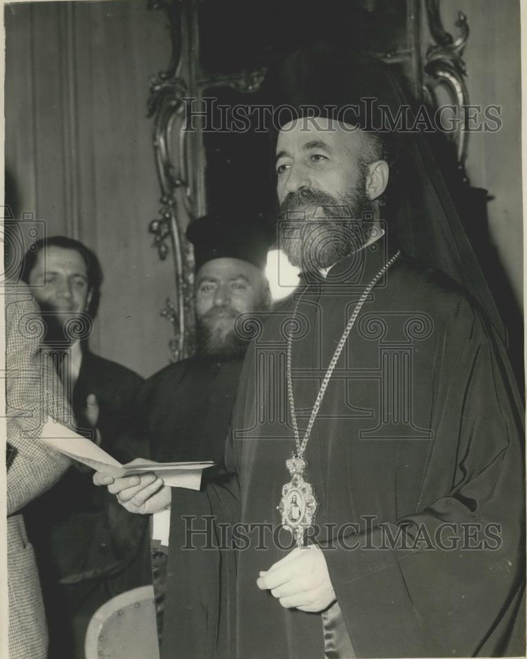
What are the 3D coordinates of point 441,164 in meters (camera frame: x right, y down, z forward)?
(0.56, -0.52, 2.39)

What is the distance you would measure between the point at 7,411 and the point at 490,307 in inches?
59.1

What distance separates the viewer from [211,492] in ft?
7.55

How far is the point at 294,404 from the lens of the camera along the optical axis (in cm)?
226

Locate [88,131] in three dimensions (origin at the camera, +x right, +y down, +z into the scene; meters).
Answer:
(-0.58, -0.66, 2.54)

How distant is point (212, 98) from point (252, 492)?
4.20 feet

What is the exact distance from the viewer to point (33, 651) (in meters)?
2.32

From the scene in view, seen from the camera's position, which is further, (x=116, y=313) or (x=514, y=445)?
(x=116, y=313)

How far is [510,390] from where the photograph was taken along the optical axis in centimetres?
219

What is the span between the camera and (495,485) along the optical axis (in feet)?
6.90

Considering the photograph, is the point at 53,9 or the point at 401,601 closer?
the point at 401,601

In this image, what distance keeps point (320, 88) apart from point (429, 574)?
1.45 metres

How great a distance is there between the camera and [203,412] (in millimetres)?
2424

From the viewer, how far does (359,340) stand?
2253mm

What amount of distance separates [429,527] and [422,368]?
45 cm

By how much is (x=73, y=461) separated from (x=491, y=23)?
1900 mm

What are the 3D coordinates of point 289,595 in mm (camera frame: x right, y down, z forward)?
(70, 724, 2071)

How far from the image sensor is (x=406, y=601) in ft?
6.86

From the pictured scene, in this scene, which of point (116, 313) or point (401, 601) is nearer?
point (401, 601)

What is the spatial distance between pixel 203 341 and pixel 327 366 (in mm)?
494

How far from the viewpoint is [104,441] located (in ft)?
7.99
